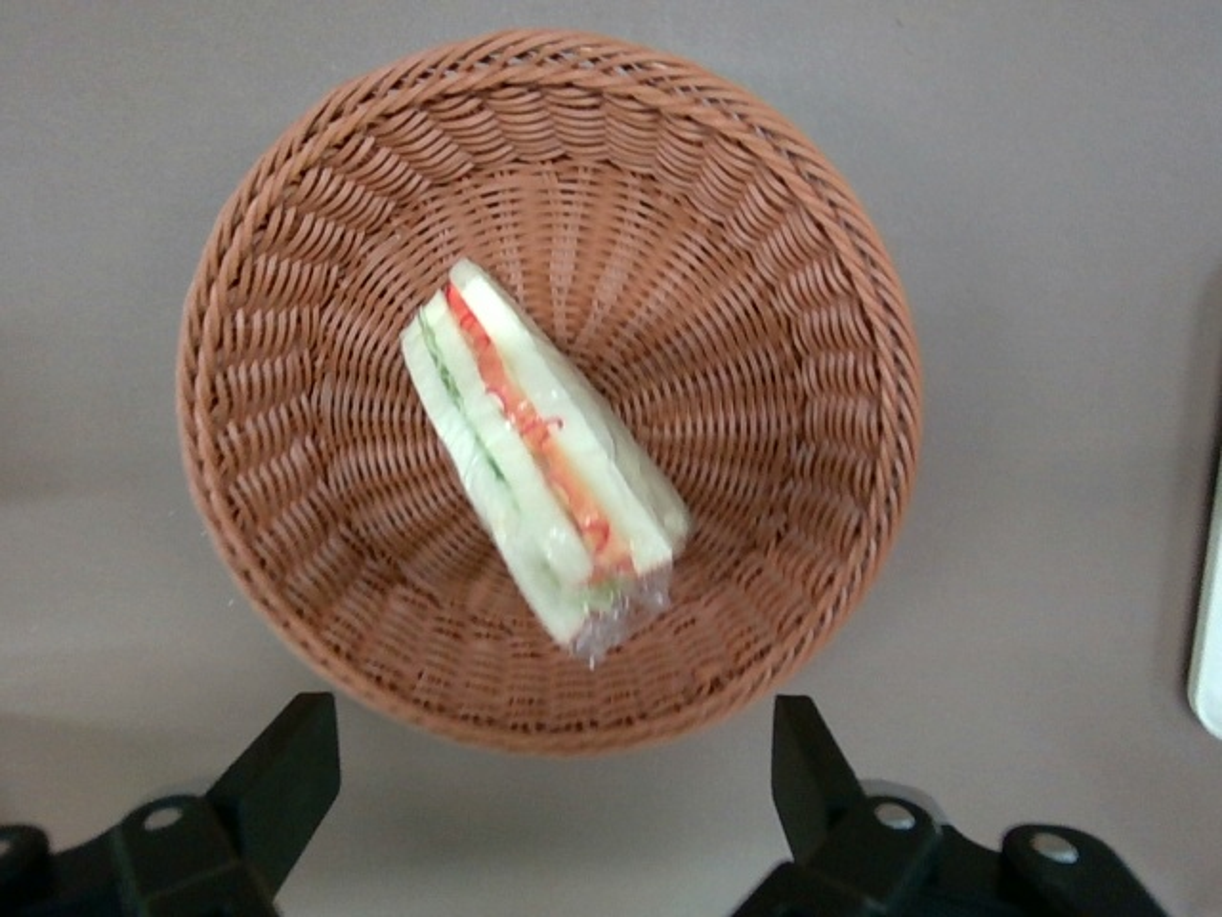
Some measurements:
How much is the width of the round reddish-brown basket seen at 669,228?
0.285 m.

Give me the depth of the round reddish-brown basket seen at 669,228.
0.307 m.

